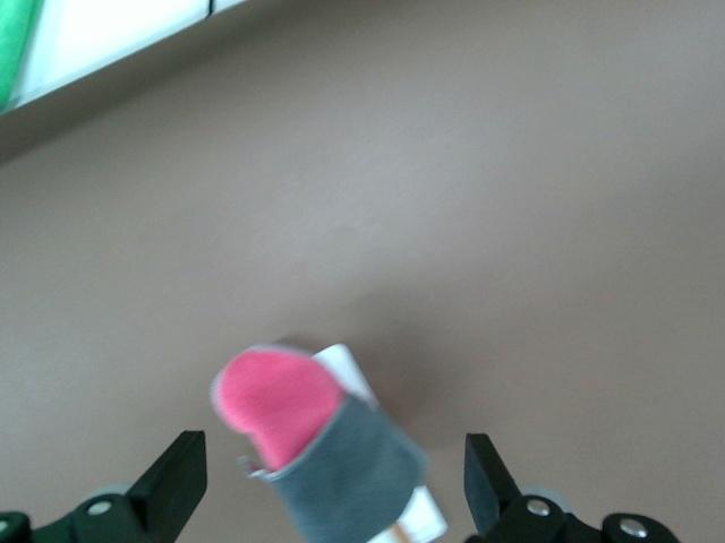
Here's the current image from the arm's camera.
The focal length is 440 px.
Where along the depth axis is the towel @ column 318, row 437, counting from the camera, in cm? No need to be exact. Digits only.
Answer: 34
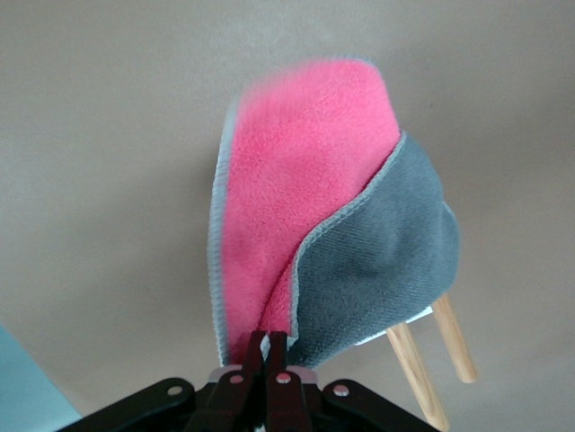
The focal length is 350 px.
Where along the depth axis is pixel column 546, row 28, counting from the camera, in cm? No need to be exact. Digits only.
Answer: 29
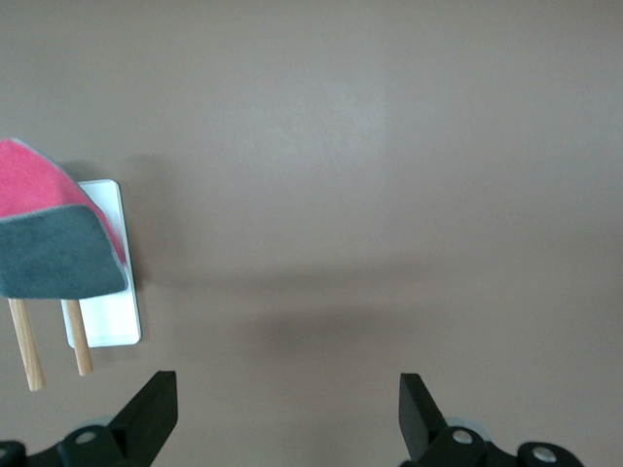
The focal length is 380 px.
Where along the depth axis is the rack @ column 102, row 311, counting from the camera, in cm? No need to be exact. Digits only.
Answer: 55
